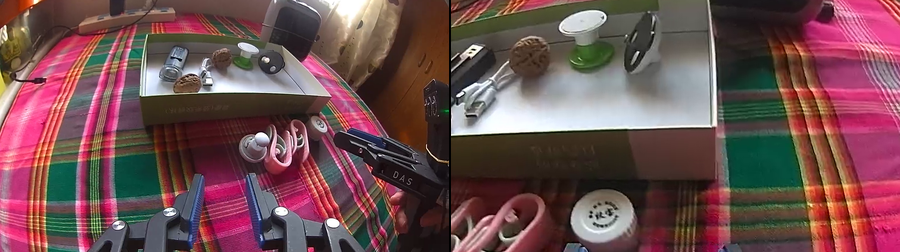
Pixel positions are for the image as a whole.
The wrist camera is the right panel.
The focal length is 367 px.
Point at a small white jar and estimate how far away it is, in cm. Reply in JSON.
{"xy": [604, 223], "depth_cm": 14.5}
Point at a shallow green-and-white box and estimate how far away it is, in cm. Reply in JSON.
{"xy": [533, 158], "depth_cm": 17.4}
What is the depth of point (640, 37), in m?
0.222
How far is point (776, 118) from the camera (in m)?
0.196
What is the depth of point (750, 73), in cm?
22.7
